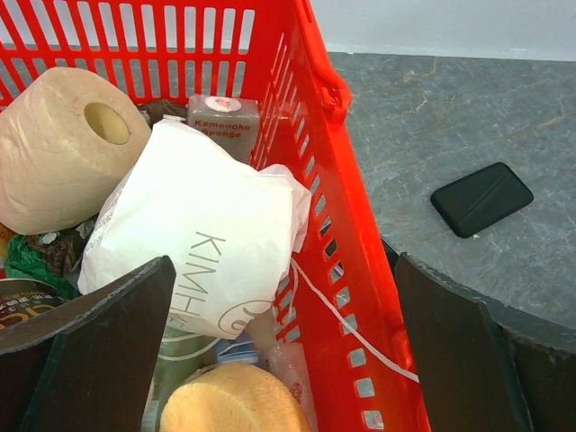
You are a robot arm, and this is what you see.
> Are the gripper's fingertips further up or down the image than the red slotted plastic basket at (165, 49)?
Down
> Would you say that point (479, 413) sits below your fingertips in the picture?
Yes
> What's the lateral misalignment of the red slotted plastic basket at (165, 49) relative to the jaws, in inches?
4.1 in to the left
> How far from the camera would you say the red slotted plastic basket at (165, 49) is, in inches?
About 13.2 in
